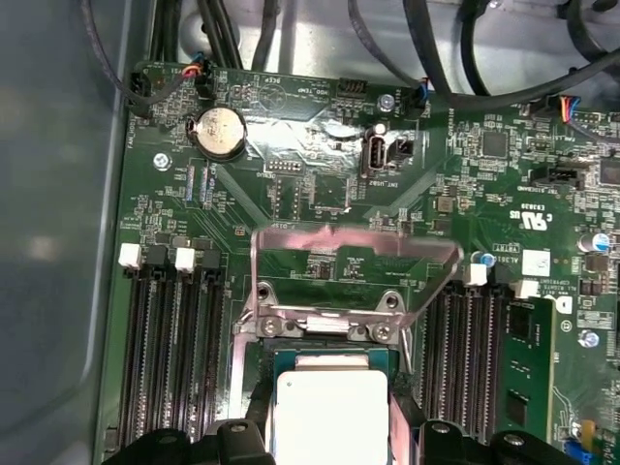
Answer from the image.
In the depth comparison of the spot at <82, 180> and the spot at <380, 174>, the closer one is the spot at <82, 180>.
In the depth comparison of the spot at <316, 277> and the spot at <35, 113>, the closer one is the spot at <35, 113>.
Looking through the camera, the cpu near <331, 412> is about 14.5 cm away.
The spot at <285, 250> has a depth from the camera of 16.4 cm.
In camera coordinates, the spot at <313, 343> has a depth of 15.5 cm.
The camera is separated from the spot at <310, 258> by 16.6 cm.
